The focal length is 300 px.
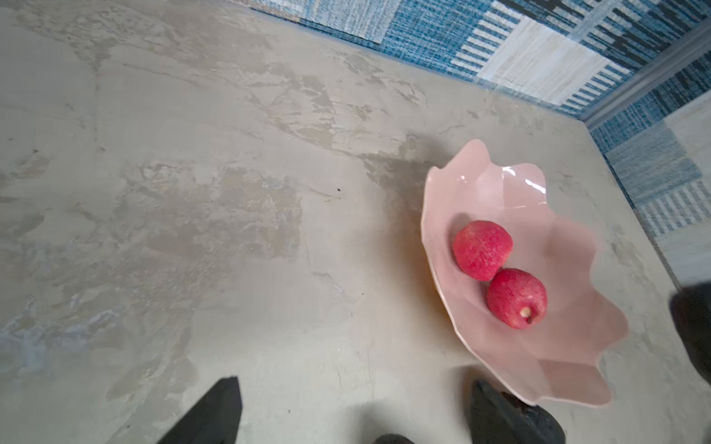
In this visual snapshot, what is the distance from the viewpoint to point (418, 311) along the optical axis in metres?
0.298

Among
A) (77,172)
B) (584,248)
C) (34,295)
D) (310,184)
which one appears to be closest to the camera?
(34,295)

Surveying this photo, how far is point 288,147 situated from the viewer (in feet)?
1.033

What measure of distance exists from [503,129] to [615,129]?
0.384m

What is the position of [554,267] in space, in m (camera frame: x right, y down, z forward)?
(0.239, 0.052, 0.367)

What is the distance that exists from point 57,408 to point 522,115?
694 mm

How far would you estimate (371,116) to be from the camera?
39.2 centimetres

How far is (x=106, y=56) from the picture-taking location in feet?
0.898

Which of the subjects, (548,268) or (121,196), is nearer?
(121,196)

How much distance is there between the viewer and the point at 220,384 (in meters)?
0.088

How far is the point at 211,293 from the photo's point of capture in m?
0.228

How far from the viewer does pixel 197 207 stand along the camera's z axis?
25.1 cm

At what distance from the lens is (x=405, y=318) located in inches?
11.32

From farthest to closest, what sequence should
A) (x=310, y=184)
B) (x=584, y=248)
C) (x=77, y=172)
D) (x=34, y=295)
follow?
(x=584, y=248) > (x=310, y=184) > (x=77, y=172) > (x=34, y=295)

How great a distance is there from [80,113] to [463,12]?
0.503 meters

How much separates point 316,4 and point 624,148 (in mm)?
712

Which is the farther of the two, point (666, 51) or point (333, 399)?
point (666, 51)

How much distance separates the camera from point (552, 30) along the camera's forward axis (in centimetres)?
52.5

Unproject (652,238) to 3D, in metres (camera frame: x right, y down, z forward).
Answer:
(0.611, 0.031, 0.630)

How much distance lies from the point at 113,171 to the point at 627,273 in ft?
2.265

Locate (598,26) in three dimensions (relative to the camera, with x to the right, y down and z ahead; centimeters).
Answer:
(42.2, -31.8, 53.3)

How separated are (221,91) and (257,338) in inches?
9.11

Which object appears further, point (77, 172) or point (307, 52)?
point (307, 52)
